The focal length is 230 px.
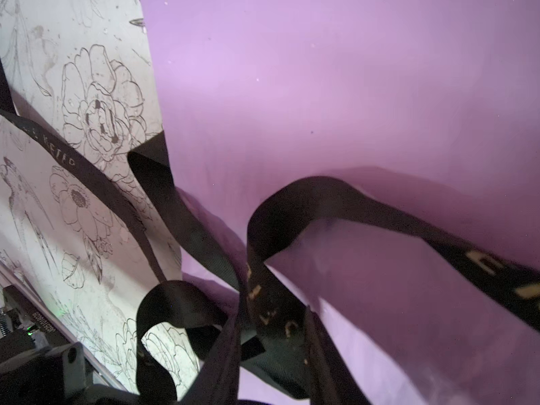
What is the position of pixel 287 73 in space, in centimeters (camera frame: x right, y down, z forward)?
(0.7, -4.5, 8.4)

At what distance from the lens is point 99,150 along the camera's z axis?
0.615ft

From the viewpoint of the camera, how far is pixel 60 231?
0.25 m

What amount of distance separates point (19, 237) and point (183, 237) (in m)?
0.32

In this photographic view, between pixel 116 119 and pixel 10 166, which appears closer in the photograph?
pixel 116 119

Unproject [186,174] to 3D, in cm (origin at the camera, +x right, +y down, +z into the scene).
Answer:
(-4.7, -1.5, 12.8)

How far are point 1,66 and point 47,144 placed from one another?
0.10 metres

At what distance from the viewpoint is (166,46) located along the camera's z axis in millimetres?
107

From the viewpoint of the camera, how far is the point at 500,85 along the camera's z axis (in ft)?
0.19

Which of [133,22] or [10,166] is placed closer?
[133,22]

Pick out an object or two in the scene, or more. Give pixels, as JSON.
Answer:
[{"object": "black ribbon", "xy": [339, 196]}]

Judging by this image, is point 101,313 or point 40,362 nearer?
point 40,362

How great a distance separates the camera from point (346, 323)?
10.3 centimetres

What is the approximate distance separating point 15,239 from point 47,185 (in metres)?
0.14

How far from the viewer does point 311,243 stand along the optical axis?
0.10m

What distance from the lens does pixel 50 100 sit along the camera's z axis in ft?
0.67

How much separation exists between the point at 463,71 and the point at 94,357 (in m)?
0.40

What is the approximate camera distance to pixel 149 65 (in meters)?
0.15
